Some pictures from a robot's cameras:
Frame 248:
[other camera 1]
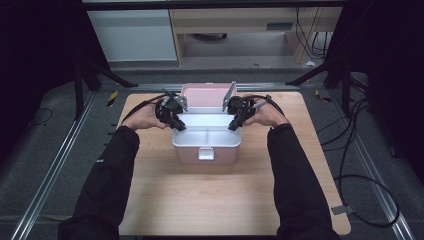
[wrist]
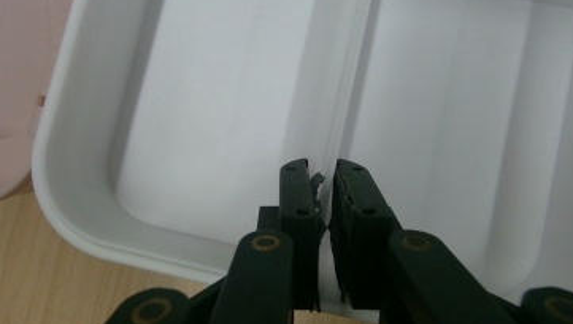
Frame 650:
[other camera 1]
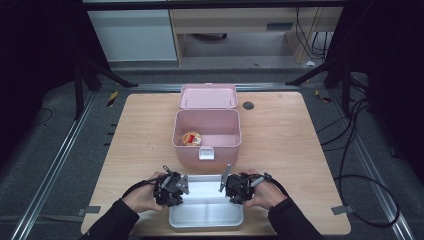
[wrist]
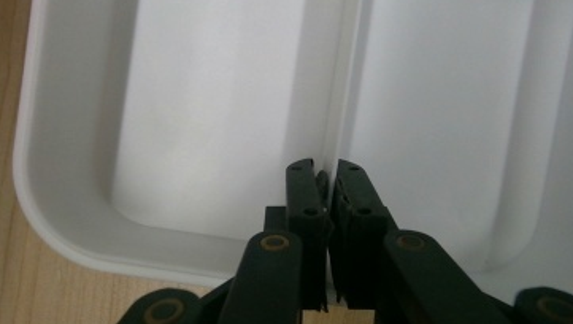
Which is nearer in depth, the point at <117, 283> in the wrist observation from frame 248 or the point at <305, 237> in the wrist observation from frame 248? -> the point at <305, 237> in the wrist observation from frame 248
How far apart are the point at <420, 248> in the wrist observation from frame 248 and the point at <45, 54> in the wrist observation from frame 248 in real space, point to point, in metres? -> about 0.159 m
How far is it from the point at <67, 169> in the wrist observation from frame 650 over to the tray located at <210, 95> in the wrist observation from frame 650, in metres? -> about 0.049 m
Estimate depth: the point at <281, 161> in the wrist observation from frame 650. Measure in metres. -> about 0.109 m
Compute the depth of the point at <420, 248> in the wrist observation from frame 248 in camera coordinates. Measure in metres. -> about 0.068 m
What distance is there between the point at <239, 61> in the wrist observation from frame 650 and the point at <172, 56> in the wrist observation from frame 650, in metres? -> about 0.023 m
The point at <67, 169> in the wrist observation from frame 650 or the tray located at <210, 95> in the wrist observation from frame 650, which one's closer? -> the point at <67, 169> in the wrist observation from frame 650
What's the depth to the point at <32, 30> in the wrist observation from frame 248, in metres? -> about 0.145 m
